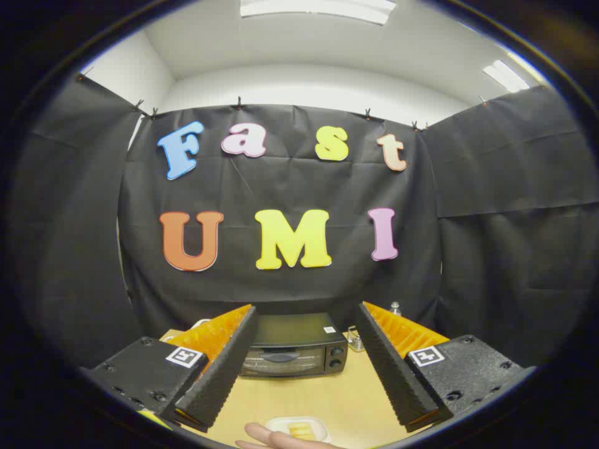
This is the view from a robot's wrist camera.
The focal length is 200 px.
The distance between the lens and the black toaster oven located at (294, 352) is 43 cm.
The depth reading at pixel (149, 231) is 80 cm.
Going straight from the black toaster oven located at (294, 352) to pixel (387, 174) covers 115 cm.
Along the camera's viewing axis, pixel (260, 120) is 109 cm out.
